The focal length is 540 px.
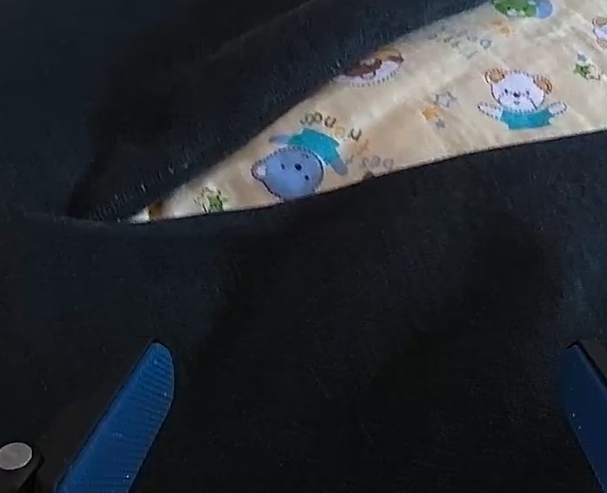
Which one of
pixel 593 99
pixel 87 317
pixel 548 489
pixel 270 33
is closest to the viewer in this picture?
pixel 548 489

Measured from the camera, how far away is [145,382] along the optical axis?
10.8cm

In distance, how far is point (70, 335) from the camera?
6.80 inches

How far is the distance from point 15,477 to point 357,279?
0.382 ft

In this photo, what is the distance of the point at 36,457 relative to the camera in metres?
0.076

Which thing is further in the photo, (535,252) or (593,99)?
(593,99)

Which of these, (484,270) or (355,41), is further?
(355,41)

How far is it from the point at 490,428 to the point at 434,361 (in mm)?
25

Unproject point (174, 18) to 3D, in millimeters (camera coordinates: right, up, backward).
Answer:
(-65, 109, -242)

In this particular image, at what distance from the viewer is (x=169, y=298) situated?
0.180 meters

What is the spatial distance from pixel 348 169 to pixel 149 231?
7.9 cm

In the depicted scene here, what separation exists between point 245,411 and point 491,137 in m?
0.133

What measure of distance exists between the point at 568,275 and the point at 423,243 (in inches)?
1.81

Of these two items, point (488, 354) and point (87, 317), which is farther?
point (87, 317)

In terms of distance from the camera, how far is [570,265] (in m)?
0.150

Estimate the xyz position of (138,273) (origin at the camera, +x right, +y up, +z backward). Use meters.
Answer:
(-0.057, -0.010, -0.183)

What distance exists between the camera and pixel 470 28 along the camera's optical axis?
227mm

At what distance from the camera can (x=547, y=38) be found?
0.218 metres

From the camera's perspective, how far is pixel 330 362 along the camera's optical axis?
15.8cm

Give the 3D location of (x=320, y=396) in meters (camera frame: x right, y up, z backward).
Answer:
(0.004, -0.044, -0.155)

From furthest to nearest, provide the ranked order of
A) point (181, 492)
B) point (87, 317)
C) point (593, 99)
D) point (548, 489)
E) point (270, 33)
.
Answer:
1. point (270, 33)
2. point (593, 99)
3. point (87, 317)
4. point (181, 492)
5. point (548, 489)

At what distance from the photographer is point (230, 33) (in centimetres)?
23.7

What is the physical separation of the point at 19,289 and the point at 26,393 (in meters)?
0.039
